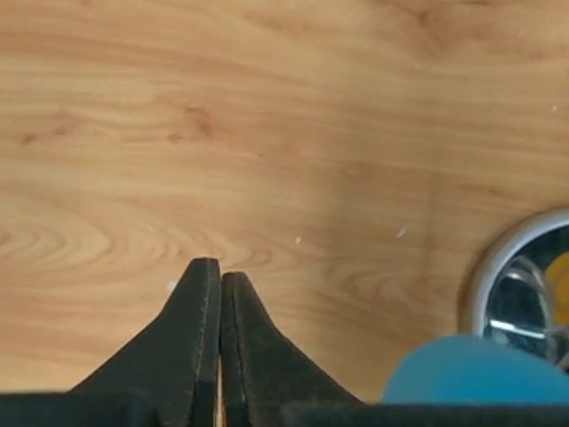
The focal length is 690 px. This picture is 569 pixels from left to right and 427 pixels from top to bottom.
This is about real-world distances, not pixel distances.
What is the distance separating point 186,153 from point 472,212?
7.22 inches

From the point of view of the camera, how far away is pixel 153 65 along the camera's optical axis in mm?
447

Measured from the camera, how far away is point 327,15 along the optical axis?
0.453 meters

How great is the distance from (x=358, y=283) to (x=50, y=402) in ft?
1.343

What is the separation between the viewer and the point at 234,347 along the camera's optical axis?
9.9 cm

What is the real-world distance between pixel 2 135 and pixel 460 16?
309 millimetres

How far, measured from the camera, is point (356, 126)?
1.466 ft

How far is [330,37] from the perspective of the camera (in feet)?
1.483

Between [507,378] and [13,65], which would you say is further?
[13,65]

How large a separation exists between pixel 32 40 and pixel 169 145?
0.117m

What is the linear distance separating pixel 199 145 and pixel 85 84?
0.086 meters

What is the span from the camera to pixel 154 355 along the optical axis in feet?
0.308

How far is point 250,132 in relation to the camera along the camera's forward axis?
1.458 feet

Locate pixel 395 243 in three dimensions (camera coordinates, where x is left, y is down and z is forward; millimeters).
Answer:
(-68, 18, 440)

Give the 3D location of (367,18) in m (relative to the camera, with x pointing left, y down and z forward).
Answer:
(-0.053, -0.127, 0.454)

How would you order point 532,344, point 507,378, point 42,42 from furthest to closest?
point 42,42 → point 532,344 → point 507,378

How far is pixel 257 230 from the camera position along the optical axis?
439 millimetres

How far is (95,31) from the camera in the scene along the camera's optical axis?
0.448 metres

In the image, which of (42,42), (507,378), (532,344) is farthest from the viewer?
(42,42)

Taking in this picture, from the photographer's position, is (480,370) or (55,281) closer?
(480,370)

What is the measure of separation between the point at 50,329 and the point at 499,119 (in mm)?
314

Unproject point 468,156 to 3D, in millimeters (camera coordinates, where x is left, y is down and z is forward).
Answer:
(-115, -36, 447)

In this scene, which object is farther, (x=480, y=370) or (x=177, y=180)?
(x=177, y=180)
